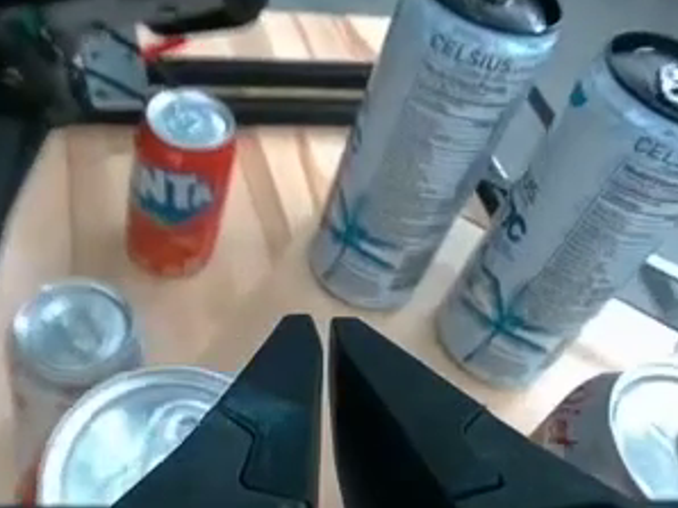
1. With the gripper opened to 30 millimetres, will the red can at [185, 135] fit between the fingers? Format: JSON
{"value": false}
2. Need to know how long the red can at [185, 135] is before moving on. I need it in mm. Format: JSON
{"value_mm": 126}
